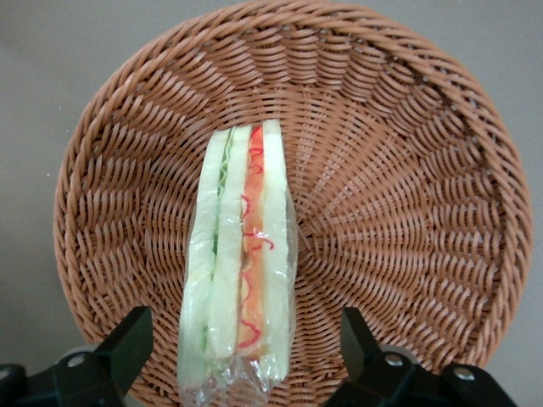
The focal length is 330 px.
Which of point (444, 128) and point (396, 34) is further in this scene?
point (444, 128)

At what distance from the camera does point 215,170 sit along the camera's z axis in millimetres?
189

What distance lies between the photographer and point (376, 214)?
0.234 m

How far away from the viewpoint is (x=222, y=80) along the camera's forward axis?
213 mm

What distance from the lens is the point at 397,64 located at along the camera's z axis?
0.600 ft

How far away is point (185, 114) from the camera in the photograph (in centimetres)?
22.6

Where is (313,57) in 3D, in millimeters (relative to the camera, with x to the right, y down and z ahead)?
(24, -91, 198)

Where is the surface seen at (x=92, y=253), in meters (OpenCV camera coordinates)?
(-0.124, 0.031, 0.224)

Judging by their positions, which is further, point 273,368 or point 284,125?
point 284,125

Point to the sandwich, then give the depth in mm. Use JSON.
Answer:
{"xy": [243, 263], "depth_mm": 157}

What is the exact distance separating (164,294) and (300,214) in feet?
0.411

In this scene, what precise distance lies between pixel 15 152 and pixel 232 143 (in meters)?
0.186

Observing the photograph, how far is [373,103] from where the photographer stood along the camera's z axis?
21.7 cm

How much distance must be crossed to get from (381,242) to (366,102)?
9.8 centimetres

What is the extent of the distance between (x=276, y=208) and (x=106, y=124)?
0.381 ft

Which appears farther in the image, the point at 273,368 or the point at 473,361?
the point at 473,361

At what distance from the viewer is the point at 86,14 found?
9.23 inches

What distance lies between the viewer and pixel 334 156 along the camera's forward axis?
0.752 feet
